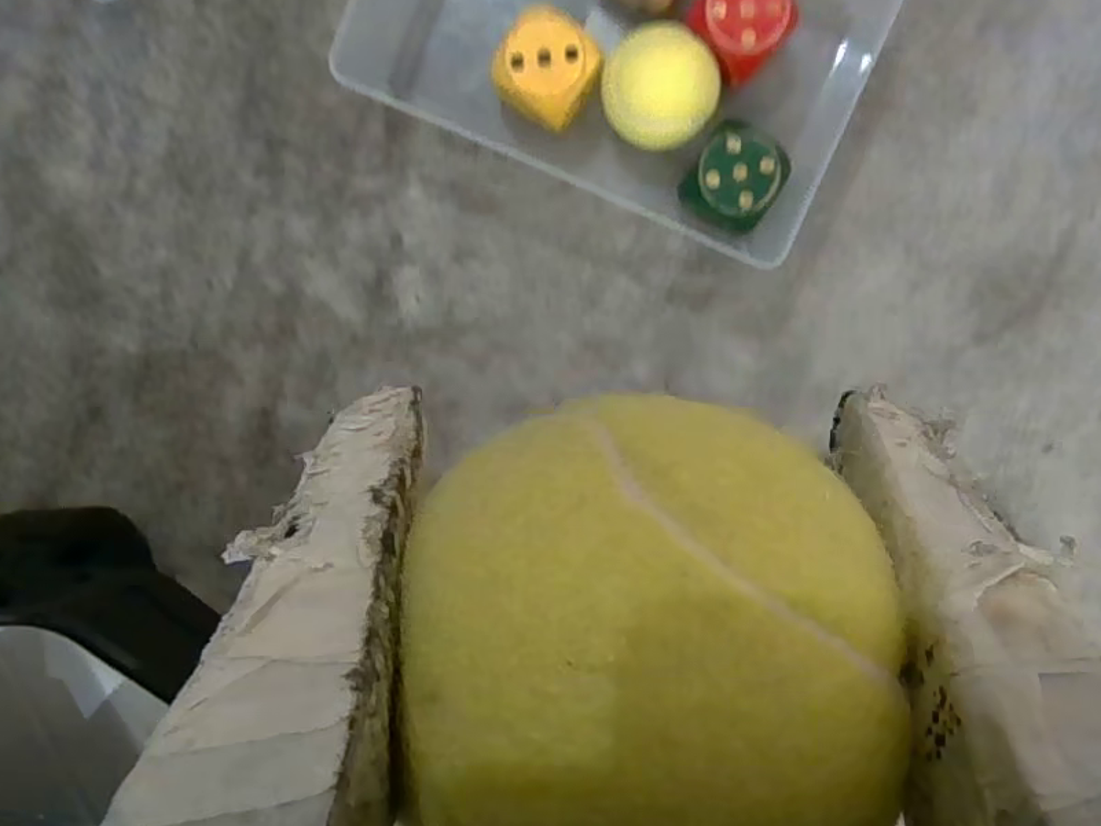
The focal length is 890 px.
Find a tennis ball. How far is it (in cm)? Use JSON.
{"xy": [659, 84], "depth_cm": 47.0}
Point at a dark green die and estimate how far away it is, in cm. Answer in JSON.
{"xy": [734, 176], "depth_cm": 48.2}
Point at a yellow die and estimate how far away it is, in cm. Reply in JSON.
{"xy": [542, 63], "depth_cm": 47.6}
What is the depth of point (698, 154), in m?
0.52
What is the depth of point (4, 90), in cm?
53.9
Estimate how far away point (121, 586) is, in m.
0.39
